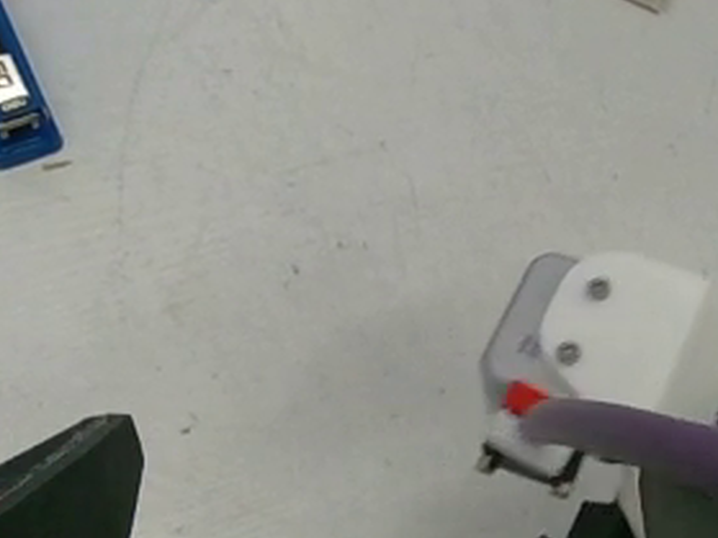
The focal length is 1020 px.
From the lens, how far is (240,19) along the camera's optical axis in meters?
0.496

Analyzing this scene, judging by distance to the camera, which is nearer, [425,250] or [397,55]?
[425,250]

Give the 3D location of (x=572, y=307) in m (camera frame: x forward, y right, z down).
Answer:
(0.240, 0.051, 0.009)

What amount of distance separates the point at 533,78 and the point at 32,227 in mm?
249

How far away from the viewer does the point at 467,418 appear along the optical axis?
430mm

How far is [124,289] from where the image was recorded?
0.431m

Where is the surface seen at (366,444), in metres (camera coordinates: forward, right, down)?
(0.419, 0.003, 0.073)

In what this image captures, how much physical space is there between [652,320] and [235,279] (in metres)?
0.239

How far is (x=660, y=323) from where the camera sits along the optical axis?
23.4cm

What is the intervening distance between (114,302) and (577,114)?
242 millimetres

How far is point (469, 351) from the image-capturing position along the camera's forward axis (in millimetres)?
443

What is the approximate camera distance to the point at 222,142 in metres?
0.467

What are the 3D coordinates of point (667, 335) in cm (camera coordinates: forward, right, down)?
(23.3, 7.2, 1.6)

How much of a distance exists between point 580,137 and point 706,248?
3.23 inches

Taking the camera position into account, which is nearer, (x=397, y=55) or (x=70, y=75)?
(x=70, y=75)

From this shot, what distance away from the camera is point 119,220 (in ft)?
1.455

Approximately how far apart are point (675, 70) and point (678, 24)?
0.101ft

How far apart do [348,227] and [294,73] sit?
83mm

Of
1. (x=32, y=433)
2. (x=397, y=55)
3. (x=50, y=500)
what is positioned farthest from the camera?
(x=397, y=55)

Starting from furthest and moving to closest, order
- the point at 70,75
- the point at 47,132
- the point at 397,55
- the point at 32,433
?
1. the point at 397,55
2. the point at 70,75
3. the point at 47,132
4. the point at 32,433

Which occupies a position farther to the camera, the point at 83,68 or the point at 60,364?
the point at 83,68

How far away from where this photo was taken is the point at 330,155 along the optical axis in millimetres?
473

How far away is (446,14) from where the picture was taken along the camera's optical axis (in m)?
0.516
